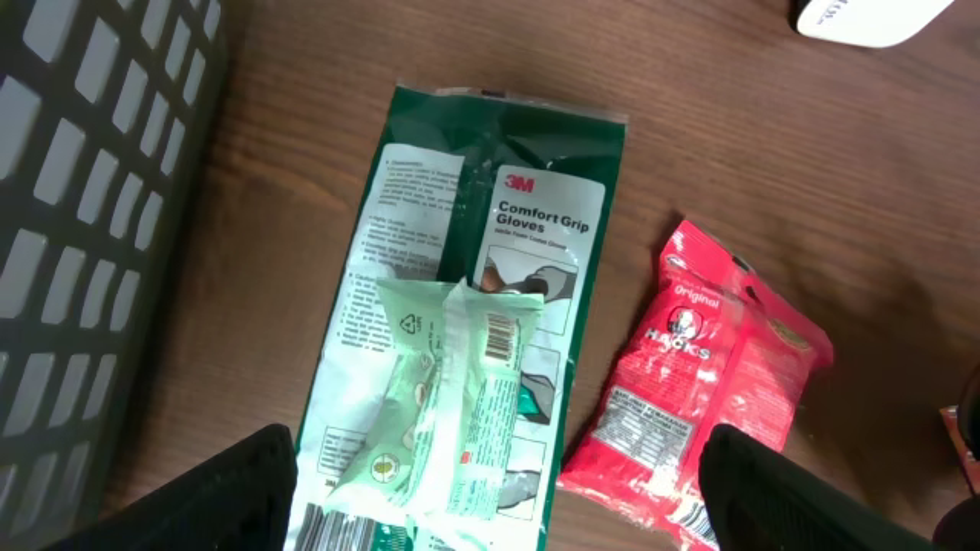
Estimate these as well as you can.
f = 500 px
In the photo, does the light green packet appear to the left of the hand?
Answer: Yep
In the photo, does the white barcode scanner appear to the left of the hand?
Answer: Nope
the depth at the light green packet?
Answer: It's about 21.8 centimetres away.
